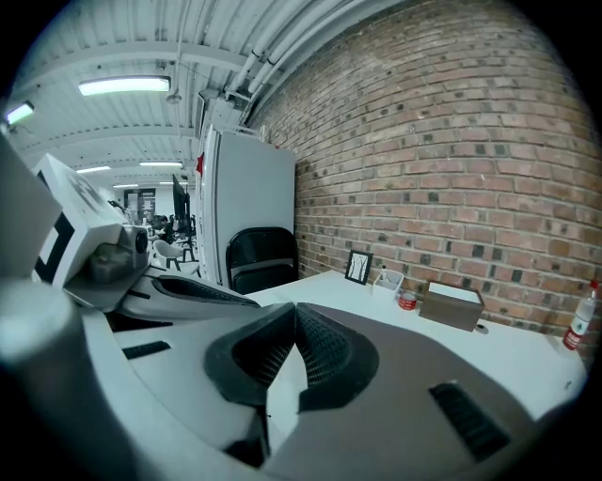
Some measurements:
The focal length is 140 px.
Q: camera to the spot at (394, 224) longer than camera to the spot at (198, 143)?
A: No
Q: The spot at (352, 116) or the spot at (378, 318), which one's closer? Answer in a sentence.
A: The closer one is the spot at (378, 318).
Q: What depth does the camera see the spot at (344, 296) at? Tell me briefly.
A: Maybe 53.0cm.
